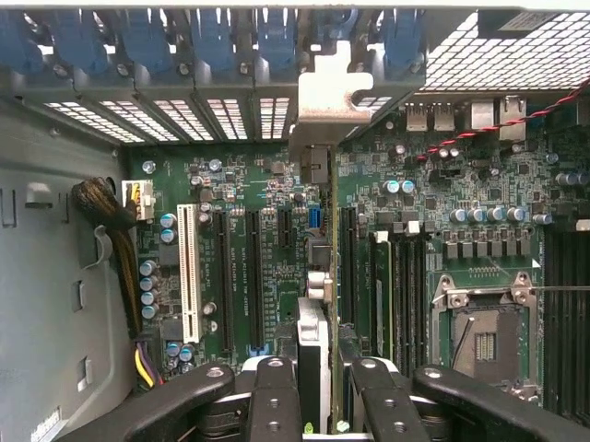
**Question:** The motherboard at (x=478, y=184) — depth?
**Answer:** It's roughly 0.246m from the lens.

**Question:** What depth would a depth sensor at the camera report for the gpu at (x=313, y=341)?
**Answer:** I'd estimate 0.132m.

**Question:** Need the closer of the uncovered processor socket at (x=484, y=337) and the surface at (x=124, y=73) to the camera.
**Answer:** That's the surface at (x=124, y=73).

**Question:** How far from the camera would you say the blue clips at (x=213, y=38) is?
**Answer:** The depth is 0.110m.

